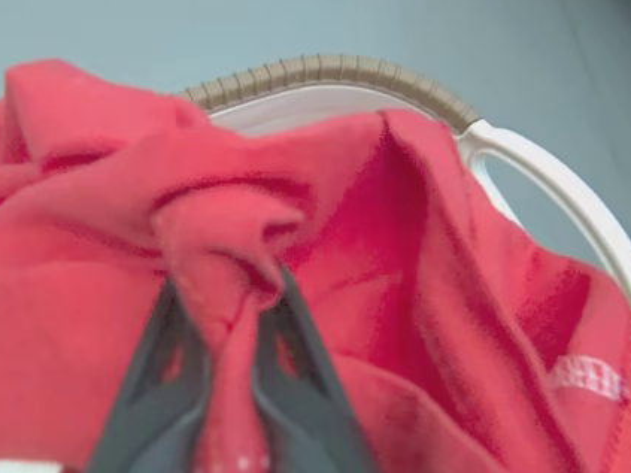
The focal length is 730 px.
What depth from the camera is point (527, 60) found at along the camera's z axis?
480 millimetres

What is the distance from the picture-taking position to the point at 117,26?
1.476 ft

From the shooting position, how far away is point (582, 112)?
471 millimetres

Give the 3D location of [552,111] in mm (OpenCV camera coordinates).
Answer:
(147, -78, 469)

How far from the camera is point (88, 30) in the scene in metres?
0.446

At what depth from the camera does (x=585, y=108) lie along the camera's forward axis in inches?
18.63

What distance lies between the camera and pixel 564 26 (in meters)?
0.494

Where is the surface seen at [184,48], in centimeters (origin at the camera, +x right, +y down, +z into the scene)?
(-8.3, -11.8, 45.0)

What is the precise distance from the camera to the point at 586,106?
1.553ft

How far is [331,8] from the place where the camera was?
475mm

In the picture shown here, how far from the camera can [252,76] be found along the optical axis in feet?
0.893
